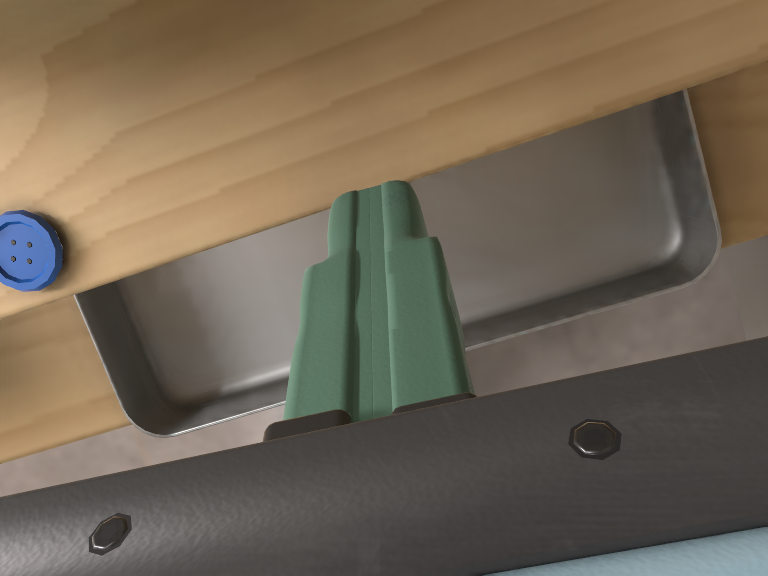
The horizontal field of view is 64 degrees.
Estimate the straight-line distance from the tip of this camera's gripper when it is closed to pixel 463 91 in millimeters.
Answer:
46

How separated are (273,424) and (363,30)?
121 mm

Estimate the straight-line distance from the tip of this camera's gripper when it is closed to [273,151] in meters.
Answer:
0.044

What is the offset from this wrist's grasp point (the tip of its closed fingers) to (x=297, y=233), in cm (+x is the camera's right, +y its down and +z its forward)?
(-4.2, -1.1, 15.8)

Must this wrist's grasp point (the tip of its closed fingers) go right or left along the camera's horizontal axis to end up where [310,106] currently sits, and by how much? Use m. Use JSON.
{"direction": "left", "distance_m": 0.020}

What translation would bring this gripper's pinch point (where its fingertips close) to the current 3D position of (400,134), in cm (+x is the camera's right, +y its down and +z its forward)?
(0.5, -2.6, 1.9)

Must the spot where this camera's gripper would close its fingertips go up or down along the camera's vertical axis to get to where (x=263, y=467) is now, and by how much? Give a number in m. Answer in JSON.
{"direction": "down", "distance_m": 0.036}

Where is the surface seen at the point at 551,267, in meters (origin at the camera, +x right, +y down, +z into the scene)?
(0.082, -0.010, 0.302)

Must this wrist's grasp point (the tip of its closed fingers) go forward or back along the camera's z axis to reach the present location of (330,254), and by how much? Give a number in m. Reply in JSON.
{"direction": "back", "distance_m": 0.026}

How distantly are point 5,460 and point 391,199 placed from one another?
1.078 feet

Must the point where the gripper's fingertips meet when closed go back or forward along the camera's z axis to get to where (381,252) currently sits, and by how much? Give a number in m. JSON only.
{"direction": "back", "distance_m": 0.031}

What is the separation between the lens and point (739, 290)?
602 mm

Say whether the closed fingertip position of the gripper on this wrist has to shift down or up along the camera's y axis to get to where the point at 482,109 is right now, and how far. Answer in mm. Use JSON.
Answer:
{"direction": "up", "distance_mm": 32}

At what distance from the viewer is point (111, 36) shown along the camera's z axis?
0.173 meters

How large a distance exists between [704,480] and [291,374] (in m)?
0.062

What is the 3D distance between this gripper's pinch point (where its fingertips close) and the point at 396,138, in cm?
3.2

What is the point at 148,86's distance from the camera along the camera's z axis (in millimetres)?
175

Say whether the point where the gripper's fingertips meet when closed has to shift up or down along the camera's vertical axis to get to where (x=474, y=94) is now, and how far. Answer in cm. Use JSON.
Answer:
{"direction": "up", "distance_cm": 3.6}

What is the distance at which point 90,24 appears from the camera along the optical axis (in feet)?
0.566

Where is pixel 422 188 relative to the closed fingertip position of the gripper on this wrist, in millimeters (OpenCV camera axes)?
(20, -32, 148)
